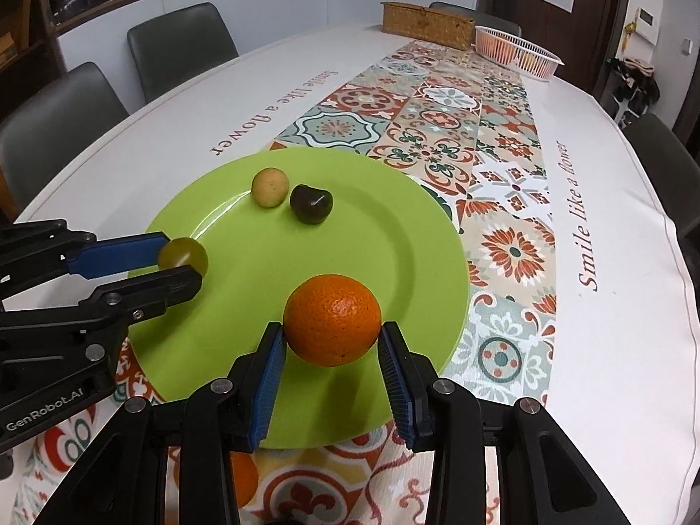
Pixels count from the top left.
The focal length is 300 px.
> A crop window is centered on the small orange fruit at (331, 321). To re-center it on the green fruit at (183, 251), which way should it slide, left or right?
Left
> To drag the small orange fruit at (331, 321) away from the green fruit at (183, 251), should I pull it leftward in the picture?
No
